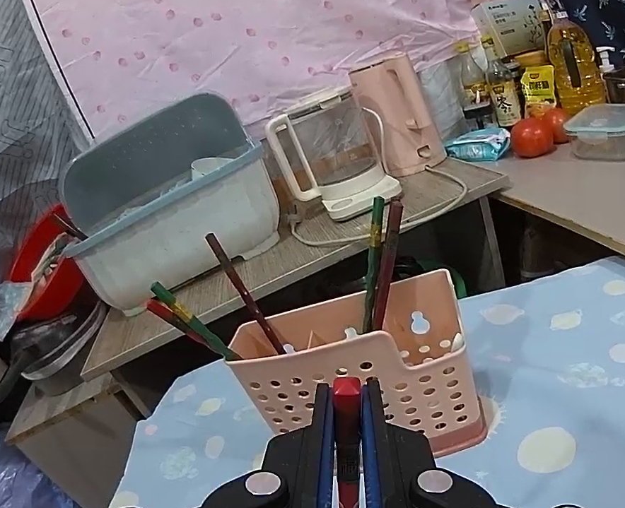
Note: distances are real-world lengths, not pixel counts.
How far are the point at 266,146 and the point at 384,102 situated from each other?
24.0 centimetres

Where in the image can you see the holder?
[367, 369]

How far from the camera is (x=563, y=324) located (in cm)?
41.7

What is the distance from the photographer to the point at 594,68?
0.74 m

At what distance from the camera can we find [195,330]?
32.5 centimetres

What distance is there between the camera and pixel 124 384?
0.73 m

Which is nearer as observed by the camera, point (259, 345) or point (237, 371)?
point (237, 371)

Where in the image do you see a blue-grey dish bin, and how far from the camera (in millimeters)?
(170, 210), 704 millimeters

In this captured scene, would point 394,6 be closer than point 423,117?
No

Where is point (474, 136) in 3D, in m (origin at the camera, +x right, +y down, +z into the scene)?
(0.358, -0.269, 0.914)

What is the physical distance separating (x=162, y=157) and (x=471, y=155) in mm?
653

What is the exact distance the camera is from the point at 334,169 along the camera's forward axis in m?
0.82

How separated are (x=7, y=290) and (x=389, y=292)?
92.9 centimetres

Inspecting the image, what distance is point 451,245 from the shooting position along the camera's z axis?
0.90 m

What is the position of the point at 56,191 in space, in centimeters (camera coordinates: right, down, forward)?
(-62.8, -16.2, 93.7)

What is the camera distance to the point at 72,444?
760mm

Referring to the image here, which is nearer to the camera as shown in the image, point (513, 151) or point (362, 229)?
point (362, 229)

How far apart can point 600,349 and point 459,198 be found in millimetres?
371

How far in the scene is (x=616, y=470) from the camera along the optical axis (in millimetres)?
242
